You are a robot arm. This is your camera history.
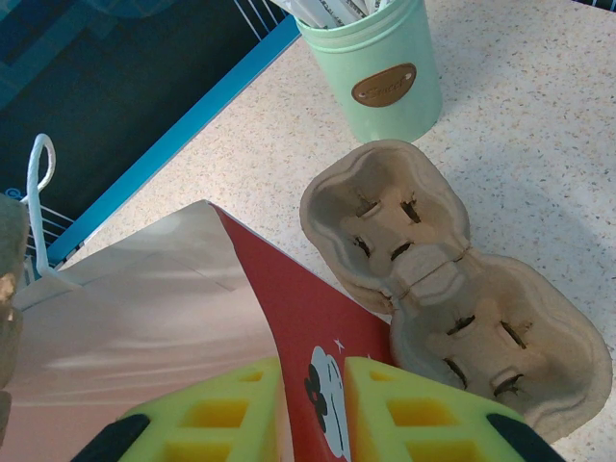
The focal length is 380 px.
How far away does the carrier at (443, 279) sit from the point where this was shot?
~0.239m
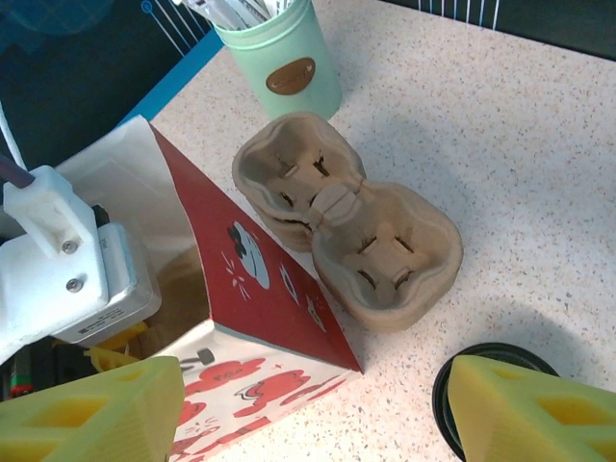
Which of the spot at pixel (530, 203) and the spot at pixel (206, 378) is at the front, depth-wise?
the spot at pixel (206, 378)
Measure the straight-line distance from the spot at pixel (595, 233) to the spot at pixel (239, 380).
~0.336m
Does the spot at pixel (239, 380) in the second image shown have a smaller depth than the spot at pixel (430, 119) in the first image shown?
yes
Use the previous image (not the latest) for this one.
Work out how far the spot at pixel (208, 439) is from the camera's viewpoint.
~0.057m
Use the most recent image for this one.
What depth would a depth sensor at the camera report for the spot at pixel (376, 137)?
~0.454m
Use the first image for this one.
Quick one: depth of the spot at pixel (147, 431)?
~0.058m
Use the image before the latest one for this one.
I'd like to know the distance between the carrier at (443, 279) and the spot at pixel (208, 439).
~0.207m
